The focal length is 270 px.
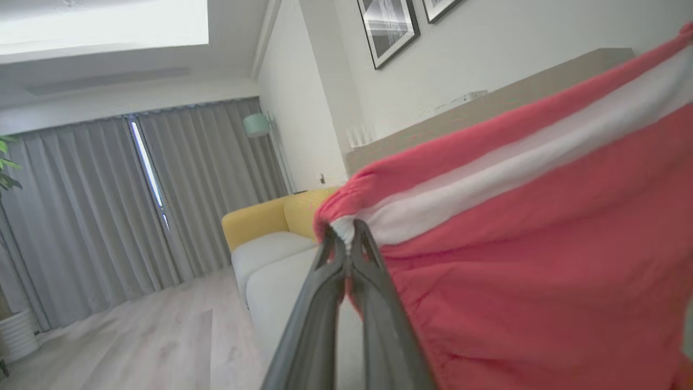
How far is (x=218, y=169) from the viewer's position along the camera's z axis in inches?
127.42

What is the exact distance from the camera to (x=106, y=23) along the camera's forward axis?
1905mm

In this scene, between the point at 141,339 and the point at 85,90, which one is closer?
the point at 141,339

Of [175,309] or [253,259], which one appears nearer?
[253,259]

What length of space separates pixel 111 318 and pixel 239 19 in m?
2.99

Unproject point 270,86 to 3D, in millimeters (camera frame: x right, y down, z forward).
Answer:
(-835, -1332, 2888)

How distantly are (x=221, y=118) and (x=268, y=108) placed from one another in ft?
2.01

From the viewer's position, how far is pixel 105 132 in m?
2.75

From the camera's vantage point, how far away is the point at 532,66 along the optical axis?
0.99 m

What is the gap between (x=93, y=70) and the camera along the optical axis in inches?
92.64

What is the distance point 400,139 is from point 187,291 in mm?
2519

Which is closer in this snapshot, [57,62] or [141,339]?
[141,339]

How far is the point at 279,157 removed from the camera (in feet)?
11.29

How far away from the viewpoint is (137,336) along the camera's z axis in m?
1.84

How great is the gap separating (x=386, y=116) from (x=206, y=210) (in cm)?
247.9

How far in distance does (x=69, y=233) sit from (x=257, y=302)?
9.529 feet

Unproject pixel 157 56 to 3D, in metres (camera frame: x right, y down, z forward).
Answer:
(-1.822, -1.462, 2.466)

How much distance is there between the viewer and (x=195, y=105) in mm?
3101

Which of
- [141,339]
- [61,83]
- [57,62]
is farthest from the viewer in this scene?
[61,83]

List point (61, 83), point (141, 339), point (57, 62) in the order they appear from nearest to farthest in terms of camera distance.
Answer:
point (141, 339) < point (57, 62) < point (61, 83)

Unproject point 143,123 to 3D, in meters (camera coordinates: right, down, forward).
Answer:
(-2.280, -0.951, 2.905)

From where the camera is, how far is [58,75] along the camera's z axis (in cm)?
225.6

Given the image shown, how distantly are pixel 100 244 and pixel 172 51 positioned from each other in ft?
6.95
